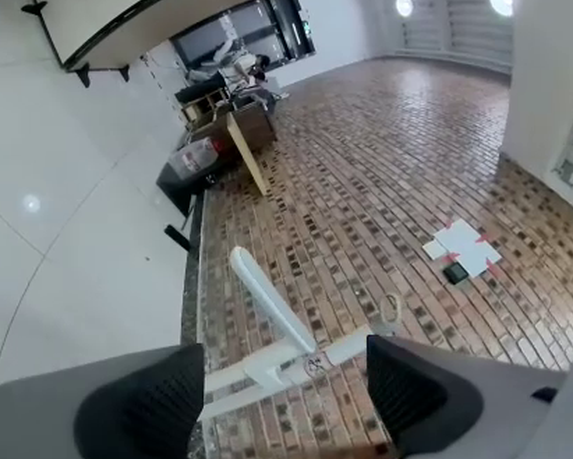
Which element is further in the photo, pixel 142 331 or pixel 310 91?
pixel 310 91

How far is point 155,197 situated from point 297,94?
12.789ft

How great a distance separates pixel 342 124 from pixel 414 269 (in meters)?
1.922

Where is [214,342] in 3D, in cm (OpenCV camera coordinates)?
(-35.4, 54.7, 91.1)

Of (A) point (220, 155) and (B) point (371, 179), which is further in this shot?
(A) point (220, 155)

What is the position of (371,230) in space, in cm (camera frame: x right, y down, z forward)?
(46.2, 0.5, 109.7)

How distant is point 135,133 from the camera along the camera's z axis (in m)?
1.352

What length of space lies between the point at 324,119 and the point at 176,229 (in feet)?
7.035

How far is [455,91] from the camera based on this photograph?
7.473 feet

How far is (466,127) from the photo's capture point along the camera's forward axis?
1.545 m

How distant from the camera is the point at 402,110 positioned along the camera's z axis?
210.3 cm

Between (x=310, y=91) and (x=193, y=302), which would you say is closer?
(x=193, y=302)

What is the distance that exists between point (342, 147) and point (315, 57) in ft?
14.912

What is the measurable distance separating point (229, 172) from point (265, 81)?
2939 millimetres

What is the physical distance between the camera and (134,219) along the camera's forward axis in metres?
1.066

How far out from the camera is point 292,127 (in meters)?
2.571

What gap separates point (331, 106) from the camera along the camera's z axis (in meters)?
2.803

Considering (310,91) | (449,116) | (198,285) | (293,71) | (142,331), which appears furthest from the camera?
(293,71)

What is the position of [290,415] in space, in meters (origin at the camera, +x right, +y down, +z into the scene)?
(0.015, 0.683, 0.615)

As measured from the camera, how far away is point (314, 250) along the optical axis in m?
1.124

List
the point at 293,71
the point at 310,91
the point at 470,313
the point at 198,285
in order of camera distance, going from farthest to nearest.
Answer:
the point at 293,71 → the point at 310,91 → the point at 198,285 → the point at 470,313

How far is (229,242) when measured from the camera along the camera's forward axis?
4.543ft

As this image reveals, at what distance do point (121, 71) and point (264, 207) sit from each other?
69.18 inches
